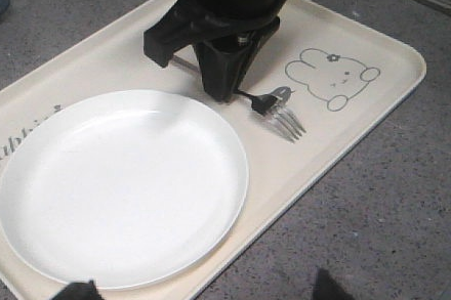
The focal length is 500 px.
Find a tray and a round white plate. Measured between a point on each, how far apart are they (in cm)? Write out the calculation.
Tray: at (350, 73), depth ~ 44.4 cm
Round white plate: at (121, 190), depth ~ 38.2 cm
Difference across the image ~ 21.8 cm
Depth difference = 44.4 - 38.2 = 6.2 cm
Total distance = sqrt(difference across the image**2 + depth difference**2) = sqrt(21.8**2 + 6.2**2) = 22.7 cm
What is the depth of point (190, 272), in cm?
33.9
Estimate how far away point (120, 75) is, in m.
0.466
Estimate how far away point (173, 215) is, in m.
0.365
